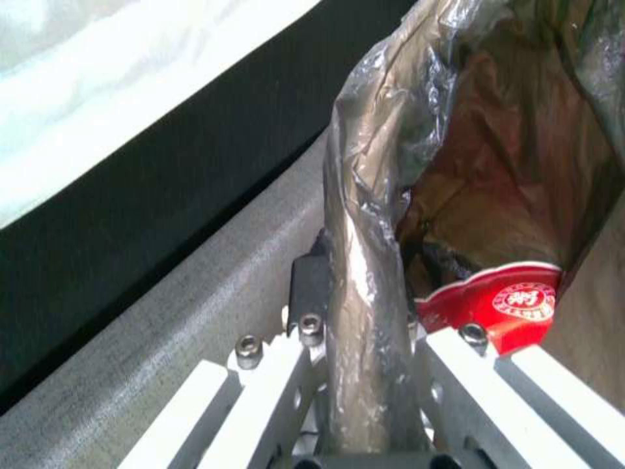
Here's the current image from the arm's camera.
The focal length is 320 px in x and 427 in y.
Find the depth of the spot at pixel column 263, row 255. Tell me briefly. It's about 27.6 cm away.
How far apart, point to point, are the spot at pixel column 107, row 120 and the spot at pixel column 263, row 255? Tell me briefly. I'd say 17.1 cm.
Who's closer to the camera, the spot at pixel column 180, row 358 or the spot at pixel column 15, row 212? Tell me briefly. The spot at pixel column 15, row 212 is nearer.
